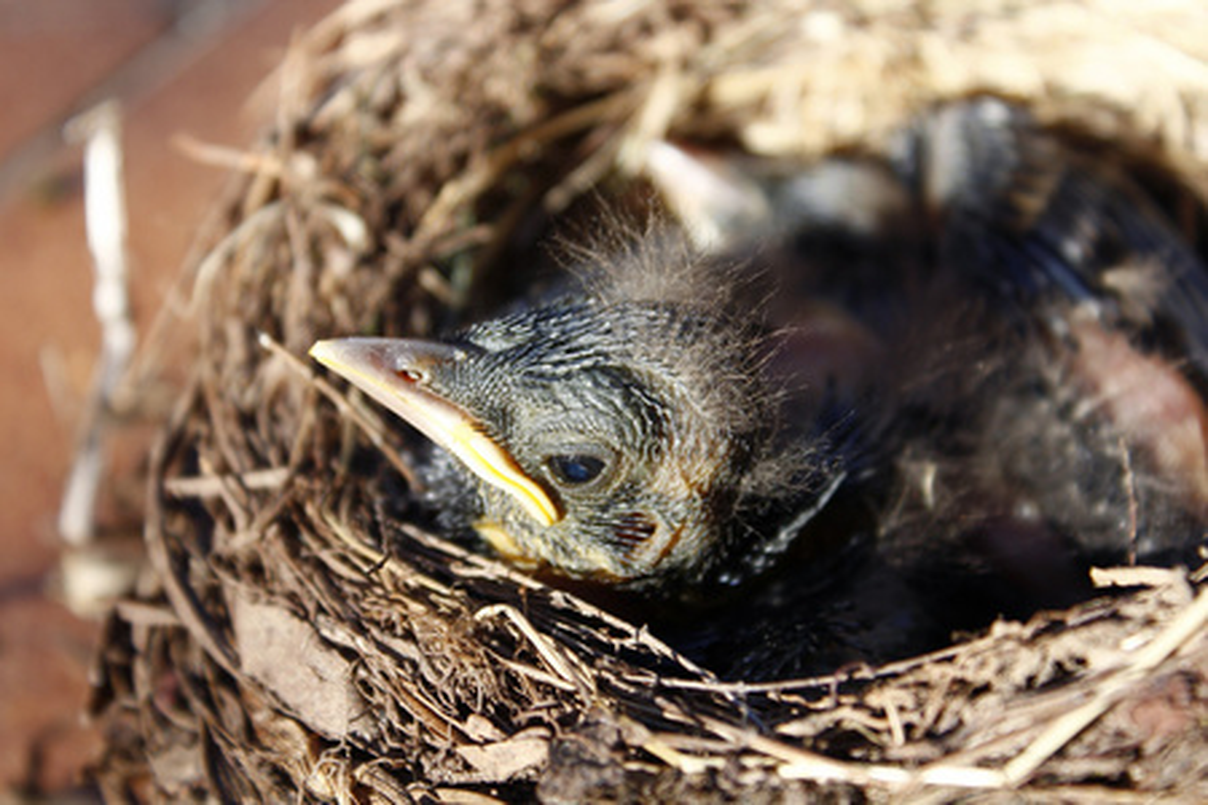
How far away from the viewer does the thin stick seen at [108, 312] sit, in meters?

0.154 meters

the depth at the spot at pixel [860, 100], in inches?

6.6 inches

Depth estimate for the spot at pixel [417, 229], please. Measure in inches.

6.0 inches

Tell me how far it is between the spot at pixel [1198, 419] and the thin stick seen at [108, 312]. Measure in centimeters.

11.7 centimeters

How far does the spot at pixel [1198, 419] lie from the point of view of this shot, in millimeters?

136 millimeters

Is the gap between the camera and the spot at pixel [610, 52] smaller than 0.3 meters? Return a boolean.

true

